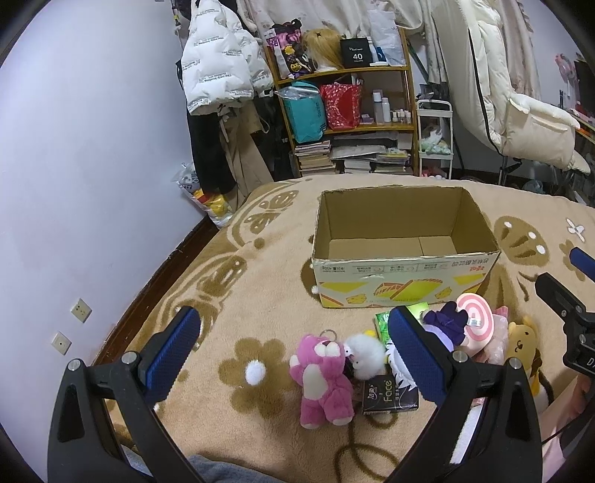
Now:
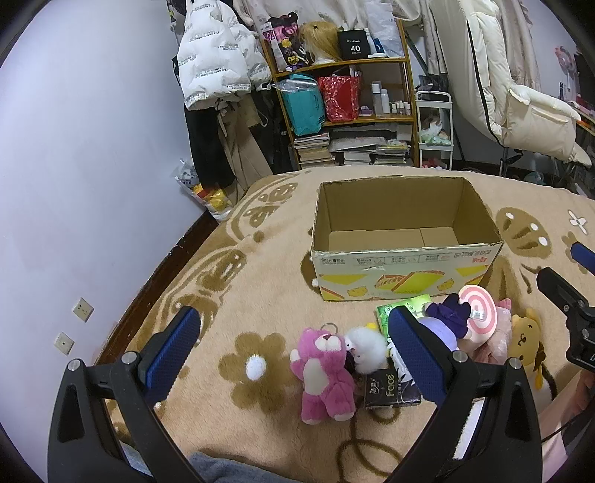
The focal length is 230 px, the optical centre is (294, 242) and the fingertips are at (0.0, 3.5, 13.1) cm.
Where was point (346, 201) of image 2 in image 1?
[347, 210]
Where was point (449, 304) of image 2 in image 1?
[447, 311]
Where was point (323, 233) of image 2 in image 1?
[323, 241]
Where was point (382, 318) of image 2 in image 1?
[380, 325]
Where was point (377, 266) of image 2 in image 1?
[376, 275]
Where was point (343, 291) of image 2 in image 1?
[342, 298]
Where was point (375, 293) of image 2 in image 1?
[374, 301]
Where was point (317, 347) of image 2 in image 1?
[316, 353]
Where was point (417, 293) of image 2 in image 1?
[415, 301]
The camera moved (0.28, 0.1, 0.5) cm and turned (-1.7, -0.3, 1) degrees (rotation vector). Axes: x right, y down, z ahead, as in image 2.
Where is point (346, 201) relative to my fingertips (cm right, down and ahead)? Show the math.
In image 1: (347, 210)
Lens distortion: small
With the camera's turn undone = (347, 210) rotated by (1.7, 0.3, -1) degrees = (348, 202)
Disparity in x = 348 − 346 = 2 px, too small to triangulate
Estimated depth ≈ 36.4 cm
Right of the camera ≈ 8.5 cm
Down from the camera ≈ -6.6 cm
From the fingertips = (right, down, depth) − fingertips = (8.5, -6.6, 36.4) − (0.0, 3.5, 13.1) = (8.5, -10.1, 23.3) cm
Between the fingers? no
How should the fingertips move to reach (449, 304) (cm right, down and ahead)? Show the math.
In image 1: (447, 311)
Lens distortion: too large to triangulate
Estimated depth ≈ 21.3 cm
Right of the camera ≈ 17.8 cm
Down from the camera ≈ 7.1 cm
From the fingertips = (right, down, depth) − fingertips = (17.8, 7.1, 21.3) − (0.0, 3.5, 13.1) = (17.8, 3.6, 8.2) cm
Between the fingers? no
